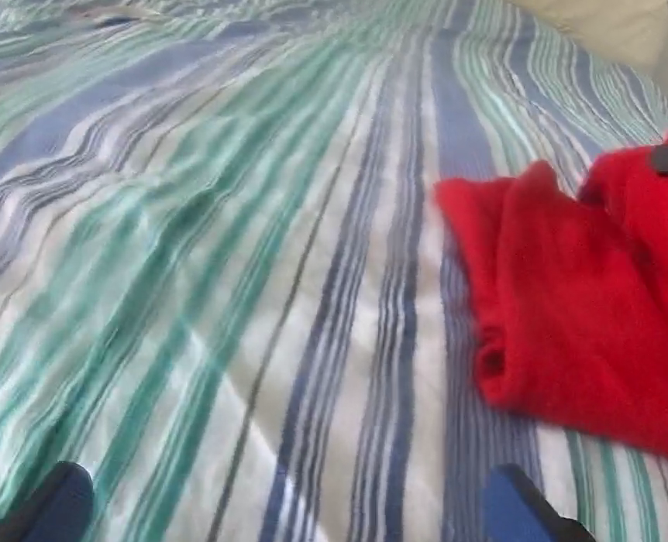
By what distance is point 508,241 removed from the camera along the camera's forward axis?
26.5 centimetres

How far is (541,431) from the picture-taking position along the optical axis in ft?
0.604

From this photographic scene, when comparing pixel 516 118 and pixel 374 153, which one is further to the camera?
pixel 516 118

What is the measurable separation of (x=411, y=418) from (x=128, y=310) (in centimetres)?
11.8

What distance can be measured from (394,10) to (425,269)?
1139 millimetres

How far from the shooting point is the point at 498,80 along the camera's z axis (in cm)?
84.7

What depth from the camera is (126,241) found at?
8.05 inches

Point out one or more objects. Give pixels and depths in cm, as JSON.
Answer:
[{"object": "red garment", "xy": [633, 300], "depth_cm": 25.3}, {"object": "striped bedspread", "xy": [153, 253], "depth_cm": 20.2}]

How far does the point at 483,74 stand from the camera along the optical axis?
84.2cm

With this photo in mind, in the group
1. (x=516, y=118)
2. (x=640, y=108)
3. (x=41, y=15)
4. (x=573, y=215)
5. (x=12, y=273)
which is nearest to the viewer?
(x=12, y=273)

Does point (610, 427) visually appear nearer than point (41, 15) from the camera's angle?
Yes

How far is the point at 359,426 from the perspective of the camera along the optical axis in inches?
6.43

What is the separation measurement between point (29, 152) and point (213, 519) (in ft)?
0.870

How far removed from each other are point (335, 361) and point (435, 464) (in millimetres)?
56

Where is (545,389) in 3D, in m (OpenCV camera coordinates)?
(0.091, 0.047, 0.184)

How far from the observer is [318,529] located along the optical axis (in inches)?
5.07

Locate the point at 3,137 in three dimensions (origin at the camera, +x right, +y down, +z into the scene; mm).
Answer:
(-231, -104, 273)

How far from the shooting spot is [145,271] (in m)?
0.194
